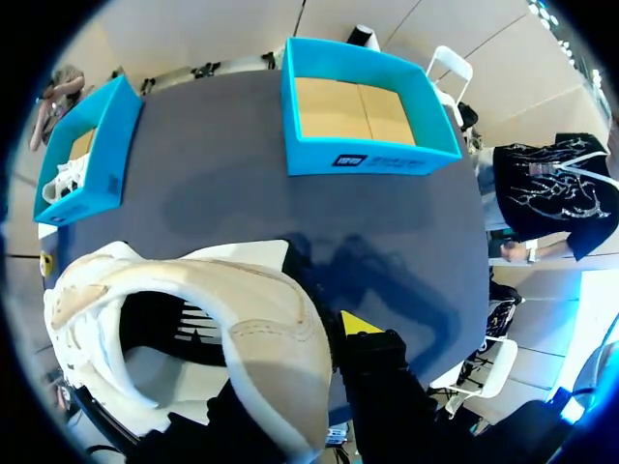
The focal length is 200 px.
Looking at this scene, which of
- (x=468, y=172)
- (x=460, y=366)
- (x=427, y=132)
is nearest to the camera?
(x=427, y=132)

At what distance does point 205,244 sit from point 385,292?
394 mm

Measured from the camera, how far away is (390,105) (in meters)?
0.482

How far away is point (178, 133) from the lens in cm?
33.2

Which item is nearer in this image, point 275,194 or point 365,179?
point 275,194

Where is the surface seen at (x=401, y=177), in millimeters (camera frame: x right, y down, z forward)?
(198, -152, 471)

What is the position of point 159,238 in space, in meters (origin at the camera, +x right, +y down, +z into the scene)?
(-0.332, 0.001, 0.314)

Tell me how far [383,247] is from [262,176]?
0.300 m

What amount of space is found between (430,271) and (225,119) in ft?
2.050

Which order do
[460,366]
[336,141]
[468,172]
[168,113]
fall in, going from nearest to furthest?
[336,141] < [168,113] < [468,172] < [460,366]

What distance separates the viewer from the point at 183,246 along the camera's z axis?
1.081 feet

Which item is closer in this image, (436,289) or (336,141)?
(336,141)

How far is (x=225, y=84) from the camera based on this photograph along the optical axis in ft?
1.200

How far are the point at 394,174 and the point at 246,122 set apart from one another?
37.1 cm

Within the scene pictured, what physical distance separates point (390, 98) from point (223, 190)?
531mm

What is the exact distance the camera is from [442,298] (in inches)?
19.17

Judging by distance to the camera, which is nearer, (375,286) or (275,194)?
(275,194)

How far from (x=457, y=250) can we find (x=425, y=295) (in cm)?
18.4

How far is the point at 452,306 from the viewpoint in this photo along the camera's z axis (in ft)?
1.635

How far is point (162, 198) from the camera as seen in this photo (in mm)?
320

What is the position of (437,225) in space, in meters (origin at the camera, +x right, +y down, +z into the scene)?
(0.313, -0.033, 0.494)

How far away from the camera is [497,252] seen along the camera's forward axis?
109.5cm

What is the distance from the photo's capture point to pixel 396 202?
18.09 inches
